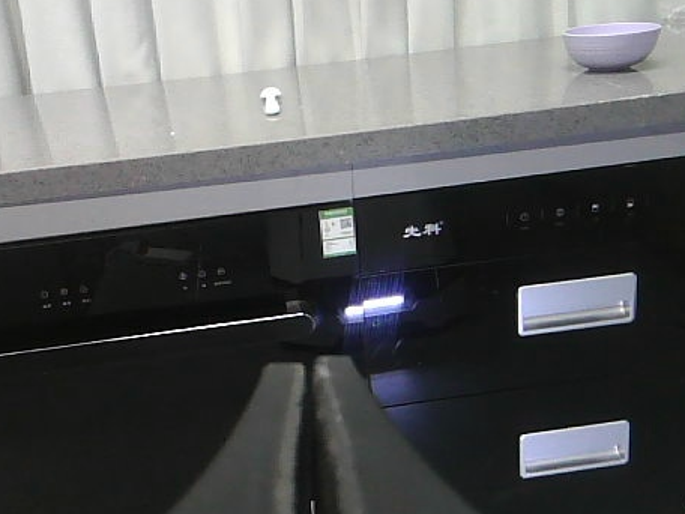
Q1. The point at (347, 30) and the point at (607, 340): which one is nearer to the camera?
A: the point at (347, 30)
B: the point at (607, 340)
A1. B

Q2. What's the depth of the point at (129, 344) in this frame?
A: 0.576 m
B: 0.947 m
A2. B

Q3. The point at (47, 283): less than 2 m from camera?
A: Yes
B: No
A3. A

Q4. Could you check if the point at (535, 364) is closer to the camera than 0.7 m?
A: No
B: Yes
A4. A

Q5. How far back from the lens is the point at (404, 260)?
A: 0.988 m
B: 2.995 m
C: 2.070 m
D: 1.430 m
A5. A

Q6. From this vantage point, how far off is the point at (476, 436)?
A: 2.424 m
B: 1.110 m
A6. B

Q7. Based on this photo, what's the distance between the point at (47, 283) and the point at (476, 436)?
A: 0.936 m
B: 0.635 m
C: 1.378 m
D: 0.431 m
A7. B

